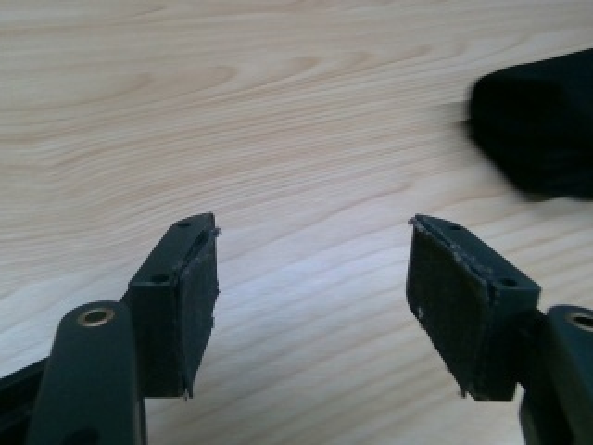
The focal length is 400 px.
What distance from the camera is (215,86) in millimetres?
194

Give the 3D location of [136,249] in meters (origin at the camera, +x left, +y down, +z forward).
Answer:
(0.055, 0.009, 0.134)

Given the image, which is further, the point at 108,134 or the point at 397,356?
the point at 108,134

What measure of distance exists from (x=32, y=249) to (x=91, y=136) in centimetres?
5.4

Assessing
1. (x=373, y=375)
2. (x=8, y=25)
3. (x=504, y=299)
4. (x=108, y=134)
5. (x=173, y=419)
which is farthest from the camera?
(x=8, y=25)

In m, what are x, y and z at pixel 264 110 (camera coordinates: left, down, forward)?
(0.016, -0.053, 0.191)

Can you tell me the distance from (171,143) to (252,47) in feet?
0.287

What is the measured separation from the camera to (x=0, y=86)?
0.532 ft

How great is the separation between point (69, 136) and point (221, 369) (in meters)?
0.110

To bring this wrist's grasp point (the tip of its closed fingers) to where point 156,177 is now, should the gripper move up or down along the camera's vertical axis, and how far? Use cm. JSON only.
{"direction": "up", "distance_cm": 2.5}

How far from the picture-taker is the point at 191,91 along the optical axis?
0.187 metres

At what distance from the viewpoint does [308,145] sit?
0.601 ft

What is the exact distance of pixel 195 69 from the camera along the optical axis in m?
0.198

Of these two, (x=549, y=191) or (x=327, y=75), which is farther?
(x=327, y=75)

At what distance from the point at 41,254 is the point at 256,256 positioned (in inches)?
2.78

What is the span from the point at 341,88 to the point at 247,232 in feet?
0.357

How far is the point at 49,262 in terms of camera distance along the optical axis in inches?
4.91

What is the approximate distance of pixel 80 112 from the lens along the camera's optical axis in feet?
0.538

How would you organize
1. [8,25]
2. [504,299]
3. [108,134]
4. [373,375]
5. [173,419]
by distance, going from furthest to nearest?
[8,25], [108,134], [373,375], [173,419], [504,299]

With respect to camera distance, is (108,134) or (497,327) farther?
(108,134)

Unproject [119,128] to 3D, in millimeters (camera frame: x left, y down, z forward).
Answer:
(74, -39, 164)

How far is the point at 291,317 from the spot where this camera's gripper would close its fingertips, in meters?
0.031

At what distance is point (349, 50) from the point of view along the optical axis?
0.786ft

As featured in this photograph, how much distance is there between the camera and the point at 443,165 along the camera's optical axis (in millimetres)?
196

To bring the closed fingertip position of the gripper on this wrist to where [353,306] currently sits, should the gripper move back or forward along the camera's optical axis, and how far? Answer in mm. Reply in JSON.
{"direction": "forward", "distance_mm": 27}

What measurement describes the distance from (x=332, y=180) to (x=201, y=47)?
0.106 meters

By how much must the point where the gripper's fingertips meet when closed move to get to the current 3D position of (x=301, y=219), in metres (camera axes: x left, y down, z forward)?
(0.002, -0.009, 0.044)
